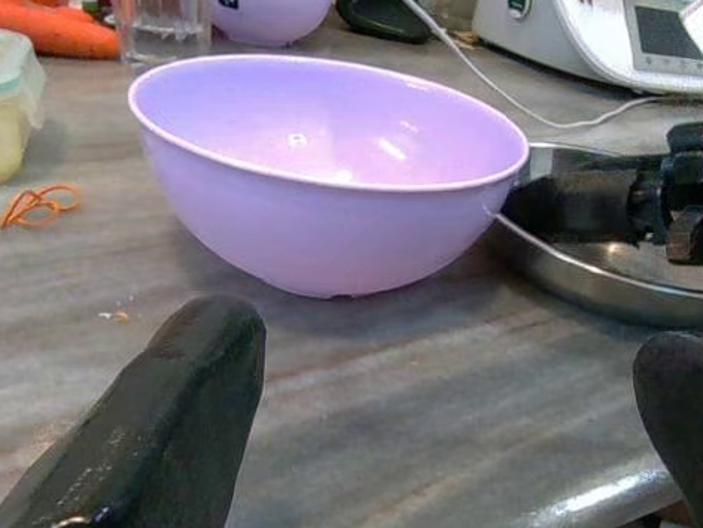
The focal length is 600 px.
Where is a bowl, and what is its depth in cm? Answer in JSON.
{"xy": [356, 163], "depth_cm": 28.8}
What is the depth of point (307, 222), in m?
0.186
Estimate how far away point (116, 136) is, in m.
0.331
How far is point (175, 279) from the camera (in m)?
0.226
